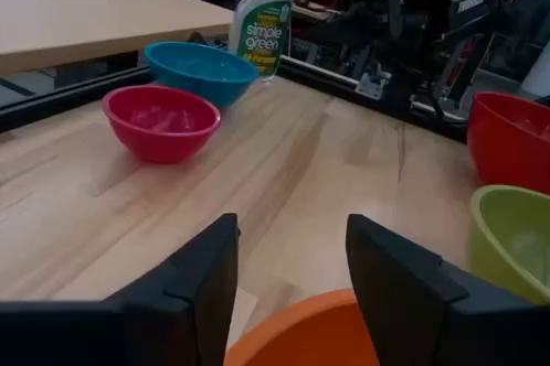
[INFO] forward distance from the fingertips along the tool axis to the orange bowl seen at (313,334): 0.023 metres
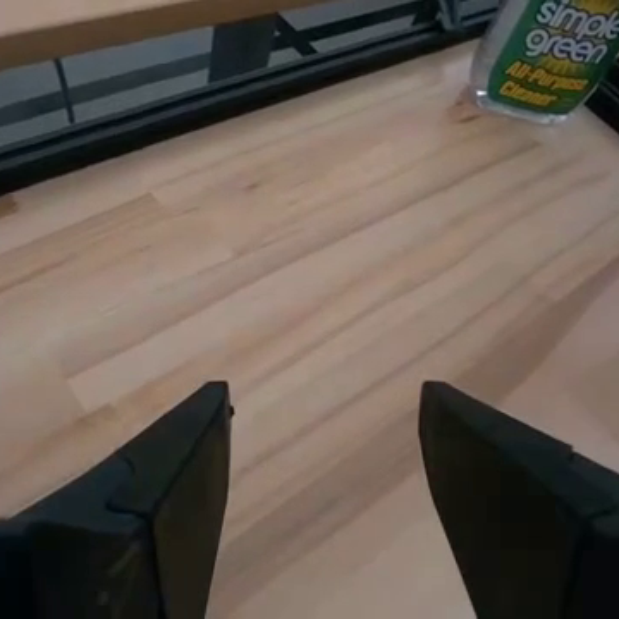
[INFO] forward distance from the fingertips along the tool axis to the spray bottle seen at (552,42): 0.388 metres
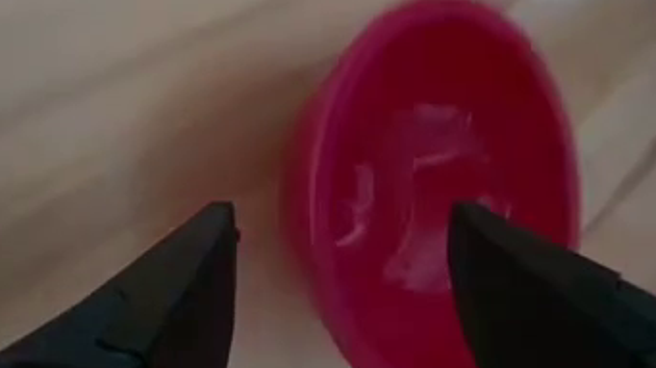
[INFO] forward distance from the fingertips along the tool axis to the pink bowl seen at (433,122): 0.105 metres
